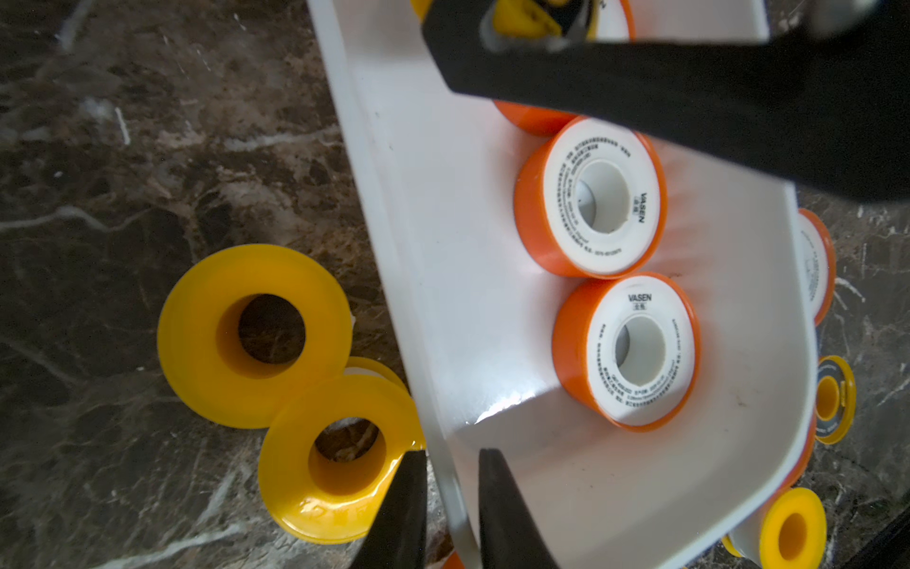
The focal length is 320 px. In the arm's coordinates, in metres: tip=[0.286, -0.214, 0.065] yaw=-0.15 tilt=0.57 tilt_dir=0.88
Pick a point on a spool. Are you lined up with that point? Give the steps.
Spool: pixel (649, 368)
Going straight down, the gripper lands at: (452, 464)
Error right in the picture ≈ 0.116 m
Error up in the picture ≈ 0.010 m
Picture right, in the arm's axes = (cos(yaw), sin(yaw)) = (cos(-0.15), sin(-0.15)) = (0.989, -0.149)
Picture up, in the arm's axes = (-sin(yaw), cos(yaw)) = (0.149, 0.989)
Move = error right × picture right + error up × picture up = 0.116 × (0.989, -0.149) + 0.010 × (0.149, 0.989) = (0.116, -0.007) m
Target = tip + move = (0.286, -0.214) + (0.116, -0.007) = (0.402, -0.221) m
Distance to move = √(0.116² + (-0.007)²) = 0.116 m
Lined up (within 0.02 m)? 0.116 ≥ 0.02, so no
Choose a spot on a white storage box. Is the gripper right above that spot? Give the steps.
White storage box: pixel (633, 500)
Going straight down, the gripper lands at: (452, 464)
Error right in the picture ≈ 0.081 m
Error up in the picture ≈ -0.032 m
Picture right, in the arm's axes = (cos(yaw), sin(yaw)) = (cos(-0.15), sin(-0.15)) = (0.989, -0.149)
Picture up, in the arm's axes = (-sin(yaw), cos(yaw)) = (0.149, 0.989)
Move = error right × picture right + error up × picture up = 0.081 × (0.989, -0.149) + (-0.032) × (0.149, 0.989) = (0.075, -0.044) m
Target = tip + move = (0.286, -0.214) + (0.075, -0.044) = (0.361, -0.258) m
Distance to move = √(0.075² + (-0.044)²) = 0.087 m
Lined up (within 0.02 m)? 0.087 ≥ 0.02, so no
